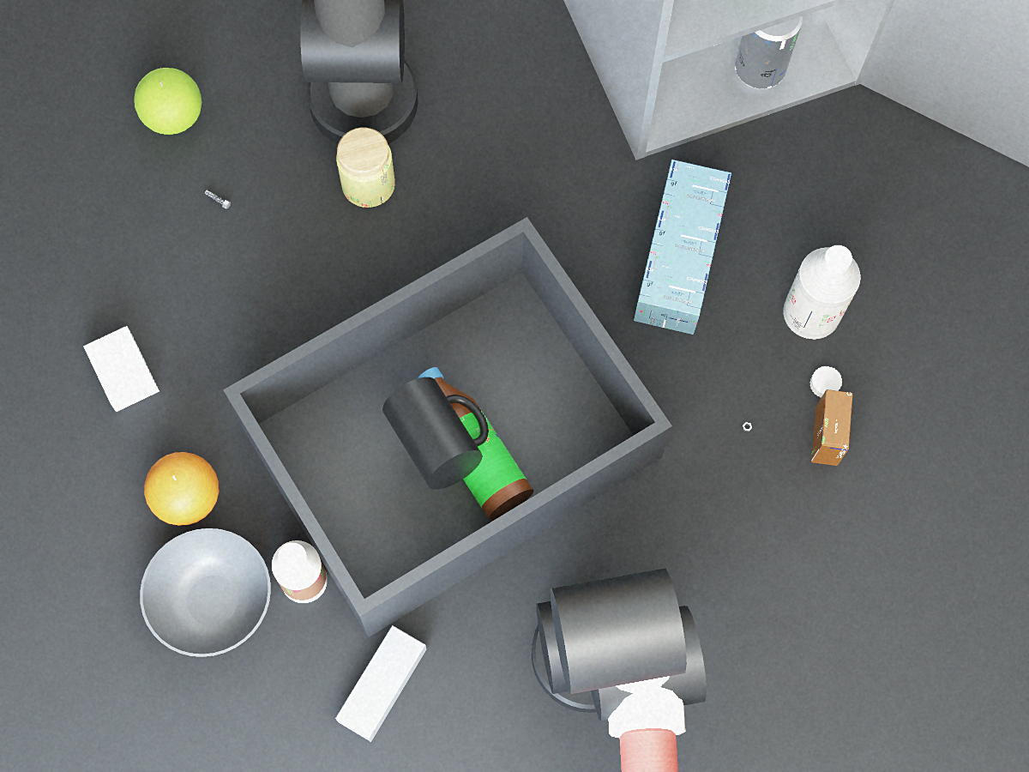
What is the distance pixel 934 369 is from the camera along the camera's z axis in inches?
76.26

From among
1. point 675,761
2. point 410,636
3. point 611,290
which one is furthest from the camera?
point 611,290

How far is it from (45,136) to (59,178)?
63 mm

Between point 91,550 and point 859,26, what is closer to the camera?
point 91,550

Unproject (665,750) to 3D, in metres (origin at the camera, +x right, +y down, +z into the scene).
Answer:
(0.147, 0.354, 1.569)

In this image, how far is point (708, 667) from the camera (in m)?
1.815

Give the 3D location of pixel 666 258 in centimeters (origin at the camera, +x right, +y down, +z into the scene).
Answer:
(18.1, -15.1, 191.3)

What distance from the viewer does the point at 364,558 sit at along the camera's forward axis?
1.849 meters

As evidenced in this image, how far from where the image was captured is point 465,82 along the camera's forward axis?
2.060 metres

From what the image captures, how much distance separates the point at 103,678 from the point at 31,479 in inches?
10.00

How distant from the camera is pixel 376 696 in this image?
176.8 cm

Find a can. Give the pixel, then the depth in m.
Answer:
[767, 54], 1.966 m

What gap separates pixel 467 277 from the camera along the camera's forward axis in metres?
1.883

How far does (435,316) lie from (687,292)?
0.989 feet

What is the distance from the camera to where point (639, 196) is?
2009mm

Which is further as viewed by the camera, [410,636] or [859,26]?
[859,26]

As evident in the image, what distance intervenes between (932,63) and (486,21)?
566 millimetres

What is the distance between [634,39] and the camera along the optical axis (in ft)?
6.045
